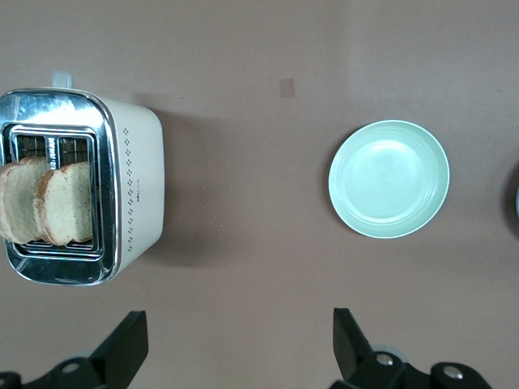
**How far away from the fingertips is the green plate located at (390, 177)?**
44.7 centimetres

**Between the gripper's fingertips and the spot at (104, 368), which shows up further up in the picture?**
the gripper's fingertips

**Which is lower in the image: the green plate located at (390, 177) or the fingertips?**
the fingertips

